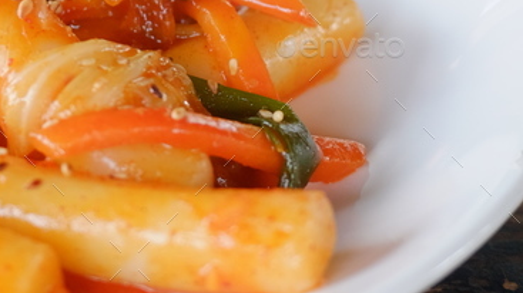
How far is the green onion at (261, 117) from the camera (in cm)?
37.5
